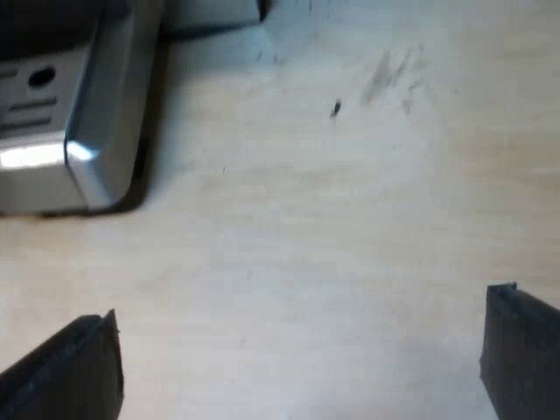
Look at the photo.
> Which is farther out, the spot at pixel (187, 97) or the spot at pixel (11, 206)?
Looks like the spot at pixel (187, 97).
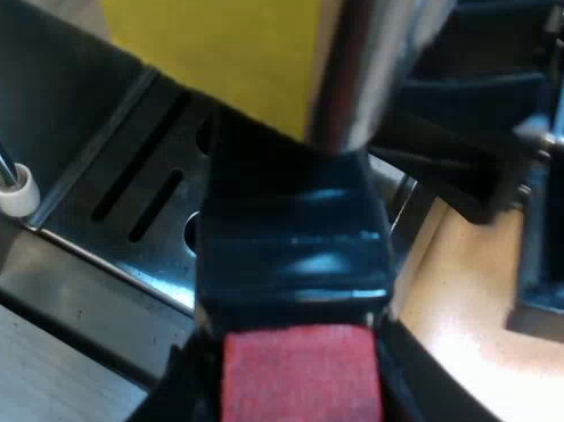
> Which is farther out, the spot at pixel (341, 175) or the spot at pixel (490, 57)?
Looks like the spot at pixel (490, 57).
